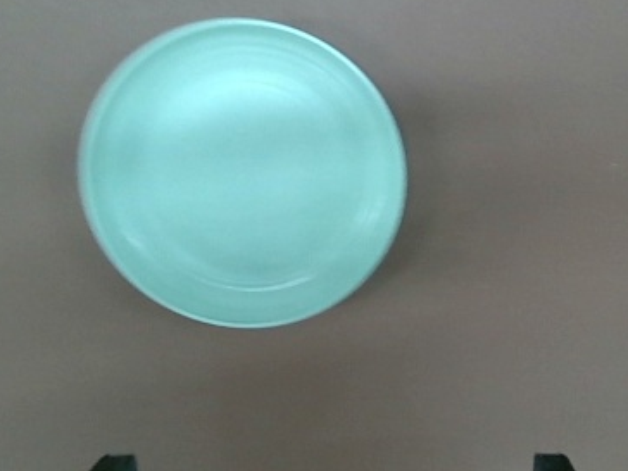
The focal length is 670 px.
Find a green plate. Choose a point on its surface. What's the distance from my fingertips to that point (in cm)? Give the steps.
Where the fingertips would meet: at (337, 469), depth ≈ 16.4 cm
Green plate: at (242, 156), depth ≈ 43.2 cm
Ahead = object depth − fingertip depth = 43.2 − 16.4 = 26.8 cm
Right of the fingertips ≈ -7.8 cm
Down from the fingertips ≈ -10.1 cm
Distance = √(ahead² + right² + down²) = √(26.8² + (-7.8)² + (-10.1)²) = 29.7 cm
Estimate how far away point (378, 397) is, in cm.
49.7
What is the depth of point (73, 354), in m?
0.461
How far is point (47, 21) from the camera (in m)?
0.399
